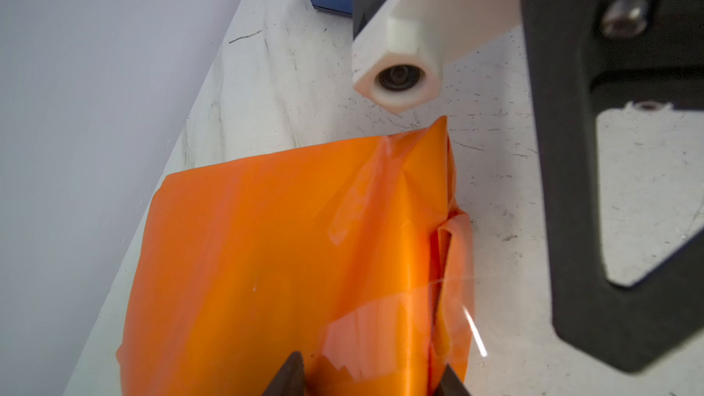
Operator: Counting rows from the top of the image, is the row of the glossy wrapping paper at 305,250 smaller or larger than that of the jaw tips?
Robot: The row number is smaller for the glossy wrapping paper at 305,250.
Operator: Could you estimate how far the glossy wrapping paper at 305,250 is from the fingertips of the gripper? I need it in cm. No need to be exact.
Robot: Estimated at 5 cm.
